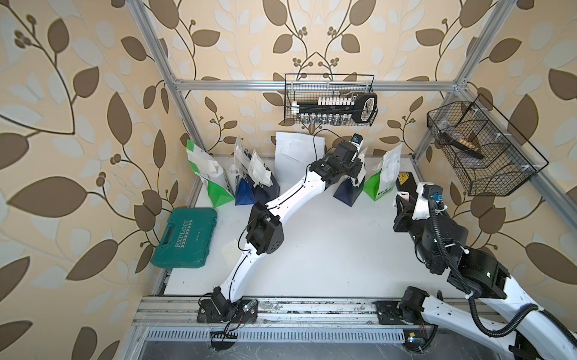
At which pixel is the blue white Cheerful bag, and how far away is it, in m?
(245, 194), 1.008 m
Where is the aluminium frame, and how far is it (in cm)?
(456, 88), 92.6 cm
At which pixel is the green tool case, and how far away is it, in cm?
(186, 241), 87.2 cm
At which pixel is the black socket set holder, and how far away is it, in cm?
(361, 107), 84.7 cm
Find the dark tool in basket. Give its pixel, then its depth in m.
(459, 140), 0.761 m
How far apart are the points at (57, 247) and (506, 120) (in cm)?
127.4
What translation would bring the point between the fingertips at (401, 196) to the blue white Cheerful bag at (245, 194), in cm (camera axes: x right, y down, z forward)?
-53.0, 2.2, 38.5
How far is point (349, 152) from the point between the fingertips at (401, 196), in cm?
19.3
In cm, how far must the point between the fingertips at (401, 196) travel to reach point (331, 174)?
20.6
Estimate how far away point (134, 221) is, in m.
0.749
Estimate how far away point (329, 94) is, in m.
0.953
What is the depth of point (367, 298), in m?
0.781
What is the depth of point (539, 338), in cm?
40.9
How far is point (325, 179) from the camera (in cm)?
62.9
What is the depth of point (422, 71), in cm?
89.8
